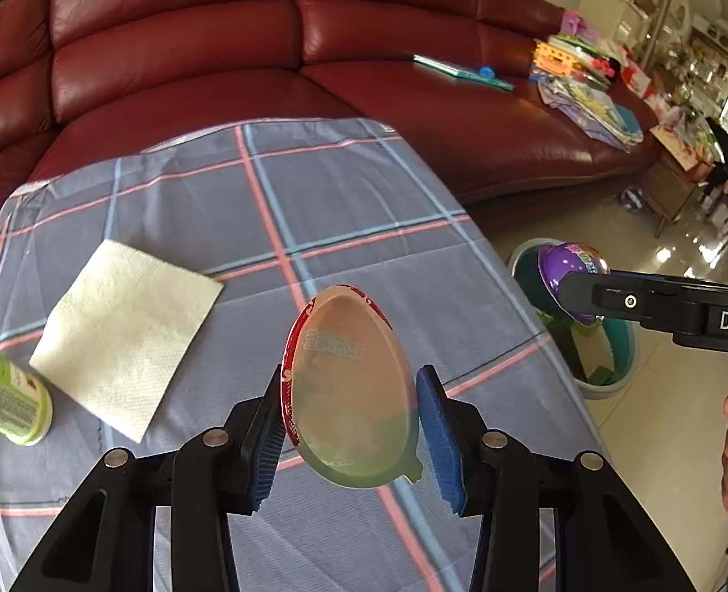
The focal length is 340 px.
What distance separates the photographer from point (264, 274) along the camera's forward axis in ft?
0.862

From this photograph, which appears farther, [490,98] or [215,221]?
[490,98]

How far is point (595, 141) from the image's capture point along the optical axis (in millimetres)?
861

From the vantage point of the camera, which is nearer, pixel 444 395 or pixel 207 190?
pixel 444 395

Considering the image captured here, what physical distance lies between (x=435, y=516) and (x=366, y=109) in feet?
2.256

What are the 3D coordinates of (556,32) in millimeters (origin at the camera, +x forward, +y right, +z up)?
(1047, 921, 1225)

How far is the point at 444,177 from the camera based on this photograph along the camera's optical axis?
579 mm

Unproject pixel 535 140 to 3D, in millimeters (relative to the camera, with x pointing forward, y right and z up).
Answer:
(717, 433, 386)

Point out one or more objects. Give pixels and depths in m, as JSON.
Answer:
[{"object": "cloth", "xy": [341, 197], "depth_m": 0.333}]

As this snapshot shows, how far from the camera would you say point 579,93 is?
32.69 inches

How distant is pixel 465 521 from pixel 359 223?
259 millimetres

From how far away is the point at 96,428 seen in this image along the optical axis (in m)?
0.167

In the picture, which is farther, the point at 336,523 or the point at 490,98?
the point at 490,98

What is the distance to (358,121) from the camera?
17.19 inches

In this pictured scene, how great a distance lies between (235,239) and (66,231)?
0.207 m

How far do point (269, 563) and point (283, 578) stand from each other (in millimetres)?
12

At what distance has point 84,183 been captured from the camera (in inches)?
11.76

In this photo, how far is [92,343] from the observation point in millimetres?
191
